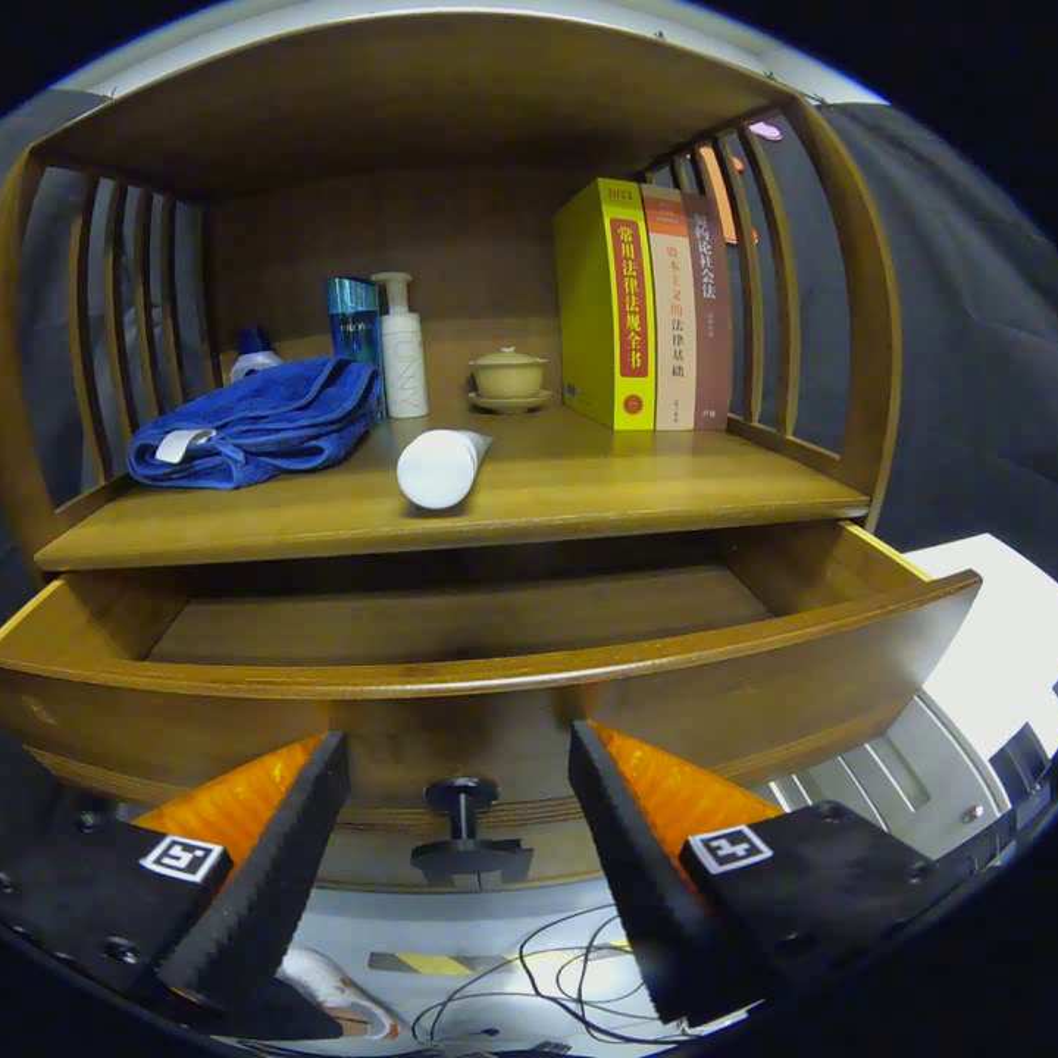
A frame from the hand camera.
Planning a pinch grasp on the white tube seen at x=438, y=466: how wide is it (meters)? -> I'd put it at 0.038 meters.
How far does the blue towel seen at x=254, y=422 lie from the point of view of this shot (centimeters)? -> Roughly 30.1 centimeters.
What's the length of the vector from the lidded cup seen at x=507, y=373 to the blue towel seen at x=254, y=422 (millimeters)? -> Roughly 249 millimeters in a straight line.
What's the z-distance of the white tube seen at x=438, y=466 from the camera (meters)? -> 0.223 meters, roughly.
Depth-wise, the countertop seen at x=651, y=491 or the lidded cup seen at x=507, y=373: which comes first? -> The closer one is the countertop.
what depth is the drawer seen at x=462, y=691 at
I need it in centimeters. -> About 13.4 centimeters from the camera.
